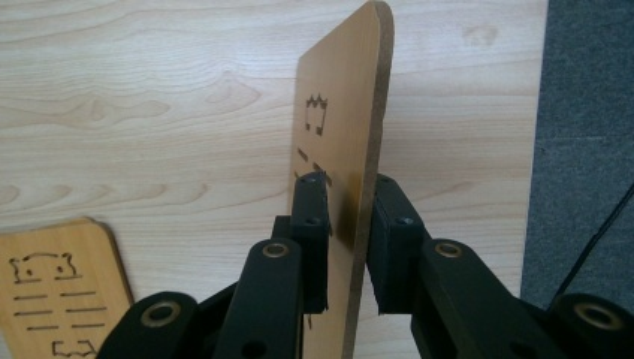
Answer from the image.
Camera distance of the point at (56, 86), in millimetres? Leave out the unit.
238

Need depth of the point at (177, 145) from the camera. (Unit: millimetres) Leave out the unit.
232

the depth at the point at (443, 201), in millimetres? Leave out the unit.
210

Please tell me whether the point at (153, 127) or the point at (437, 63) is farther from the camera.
point at (153, 127)

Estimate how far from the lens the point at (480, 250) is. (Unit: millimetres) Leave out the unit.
213

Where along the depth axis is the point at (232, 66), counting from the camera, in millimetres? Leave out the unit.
213

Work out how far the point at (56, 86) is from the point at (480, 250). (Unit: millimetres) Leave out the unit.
323

